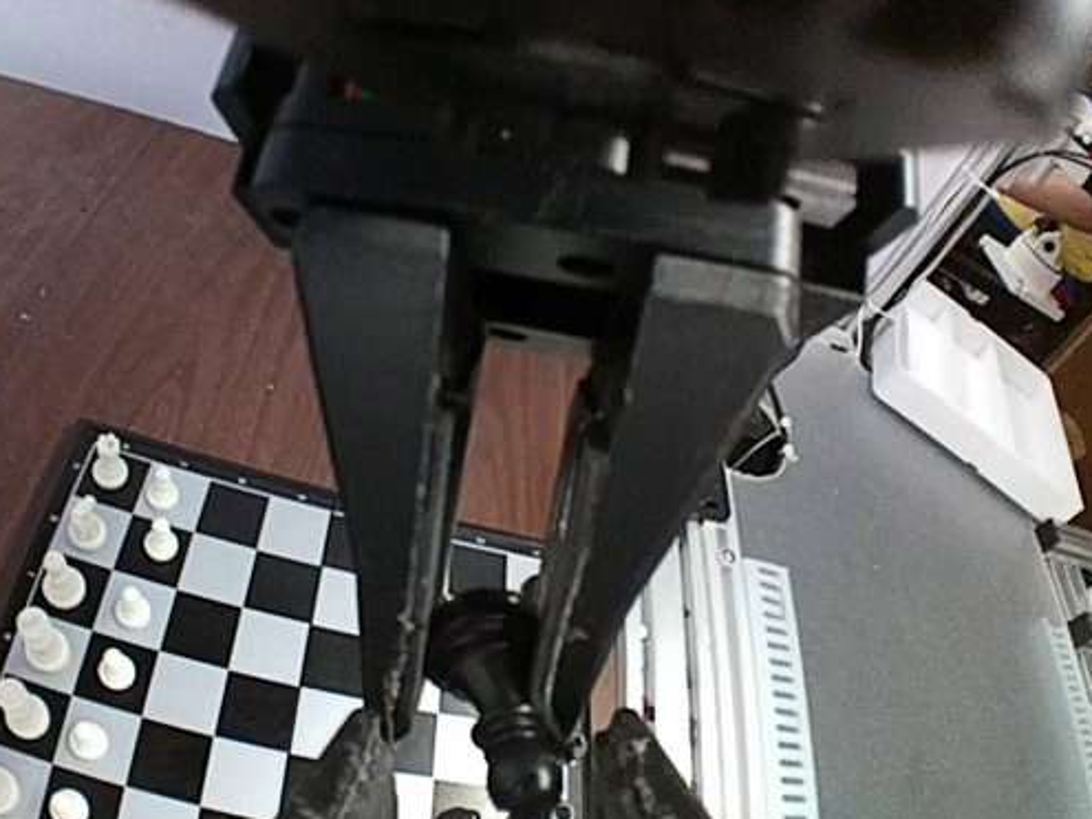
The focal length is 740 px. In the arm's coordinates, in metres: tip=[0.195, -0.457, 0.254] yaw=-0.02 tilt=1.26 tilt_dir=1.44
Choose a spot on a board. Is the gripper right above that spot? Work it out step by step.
Board: at (243, 656)
Going straight down, the gripper lands at: (496, 742)
Error right in the image: about -0.043 m
Error up in the image: about 0.094 m
Image right, in the arm's axes = (cos(yaw), sin(yaw)) = (cos(-0.02), sin(-0.02)) = (1.000, -0.020)
Image up, in the arm's axes = (-sin(yaw), cos(yaw)) = (0.020, 1.000)
Move = error right * image right + error up * image up = -0.043 * (1.000, -0.020) + 0.094 * (0.020, 1.000) = (-0.041, 0.095) m
New position = tip + move = (0.195, -0.457) + (-0.041, 0.095) = (0.154, -0.362) m
Distance to move = sqrt((-0.041)^2 + 0.095^2) = 0.103 m
Lined up (within 0.02 m)? 0.103 >= 0.02, so no
